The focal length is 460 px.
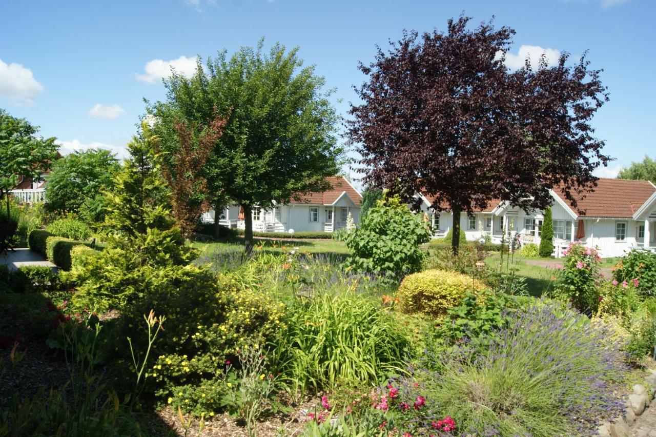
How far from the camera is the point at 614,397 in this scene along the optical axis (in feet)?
15.4

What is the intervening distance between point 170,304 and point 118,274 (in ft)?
8.03

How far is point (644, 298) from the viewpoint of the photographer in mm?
9125

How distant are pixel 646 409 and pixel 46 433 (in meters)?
5.83

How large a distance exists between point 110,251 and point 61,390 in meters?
3.99

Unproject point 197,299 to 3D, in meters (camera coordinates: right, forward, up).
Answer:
(-1.36, 4.79, -0.84)

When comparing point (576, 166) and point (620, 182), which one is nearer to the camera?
point (576, 166)

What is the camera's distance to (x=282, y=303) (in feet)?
16.7

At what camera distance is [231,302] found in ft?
16.0

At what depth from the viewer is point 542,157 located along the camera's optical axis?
10633 mm

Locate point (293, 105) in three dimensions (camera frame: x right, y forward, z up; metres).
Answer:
(-1.23, 16.72, 4.08)

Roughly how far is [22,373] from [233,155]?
36.4 ft

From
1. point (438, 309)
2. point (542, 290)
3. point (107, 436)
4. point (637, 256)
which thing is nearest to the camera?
point (107, 436)

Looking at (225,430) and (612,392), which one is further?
(612,392)

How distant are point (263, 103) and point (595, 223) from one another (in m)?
21.1

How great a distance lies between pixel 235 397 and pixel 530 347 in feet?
9.03

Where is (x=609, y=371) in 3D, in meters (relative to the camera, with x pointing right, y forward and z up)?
(2.97, 4.88, -1.61)

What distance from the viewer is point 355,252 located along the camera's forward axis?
9695 millimetres

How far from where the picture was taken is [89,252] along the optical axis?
9844 mm

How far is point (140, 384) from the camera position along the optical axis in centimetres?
415

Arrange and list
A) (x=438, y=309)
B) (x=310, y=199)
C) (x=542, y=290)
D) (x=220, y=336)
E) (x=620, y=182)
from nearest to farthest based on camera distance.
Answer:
(x=220, y=336) → (x=438, y=309) → (x=542, y=290) → (x=620, y=182) → (x=310, y=199)

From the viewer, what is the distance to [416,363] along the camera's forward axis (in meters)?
4.61

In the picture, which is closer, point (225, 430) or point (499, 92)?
point (225, 430)
